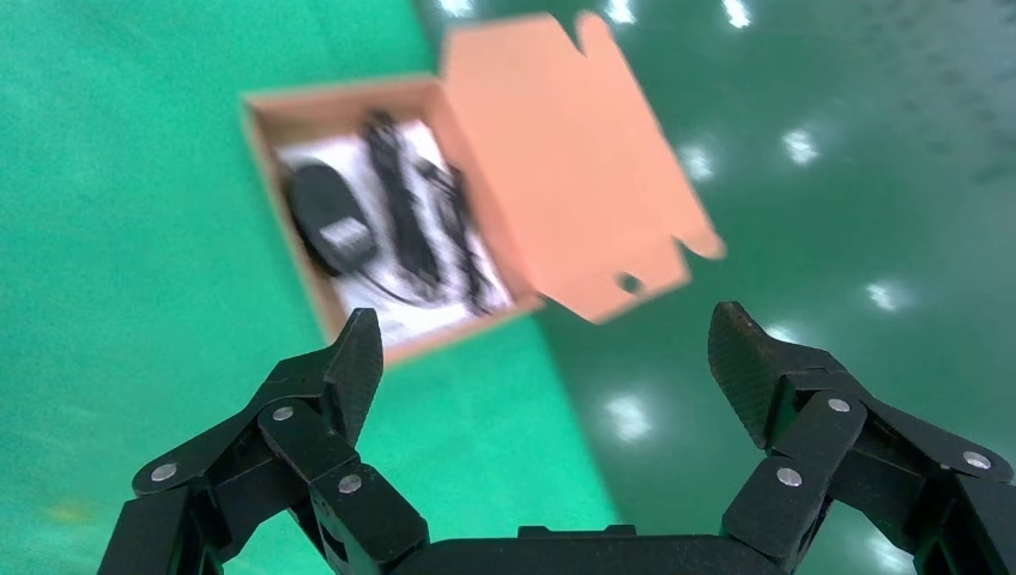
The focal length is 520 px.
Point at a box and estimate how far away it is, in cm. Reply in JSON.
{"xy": [534, 110], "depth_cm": 54.9}
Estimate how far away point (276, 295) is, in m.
0.443
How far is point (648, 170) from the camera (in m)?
0.588
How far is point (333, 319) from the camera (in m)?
0.446
